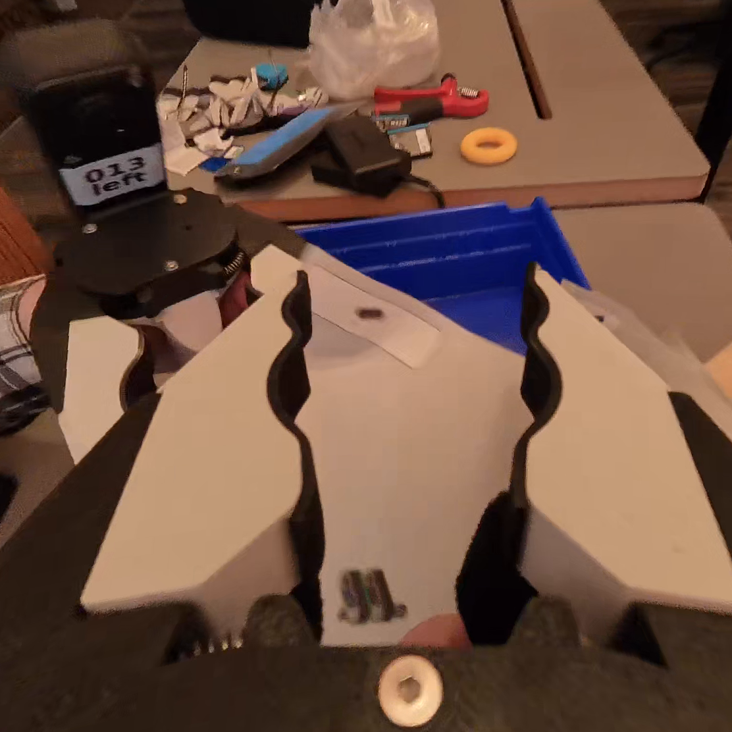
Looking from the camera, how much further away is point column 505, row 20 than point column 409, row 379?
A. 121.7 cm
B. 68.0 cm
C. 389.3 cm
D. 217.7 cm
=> B. 68.0 cm
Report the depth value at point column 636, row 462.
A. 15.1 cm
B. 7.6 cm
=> B. 7.6 cm
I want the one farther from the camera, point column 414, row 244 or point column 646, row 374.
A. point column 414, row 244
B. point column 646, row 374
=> A. point column 414, row 244
